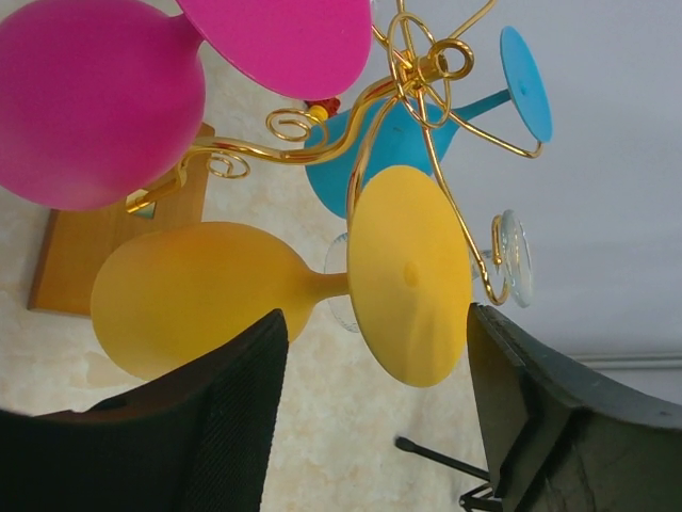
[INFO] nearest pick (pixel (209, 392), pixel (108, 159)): pixel (209, 392)
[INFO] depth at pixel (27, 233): 37.6 cm
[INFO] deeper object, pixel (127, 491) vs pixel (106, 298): pixel (106, 298)
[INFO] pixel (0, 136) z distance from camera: 18.9 cm
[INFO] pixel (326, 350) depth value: 60.1 cm
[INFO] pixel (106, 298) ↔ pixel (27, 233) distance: 20.2 cm
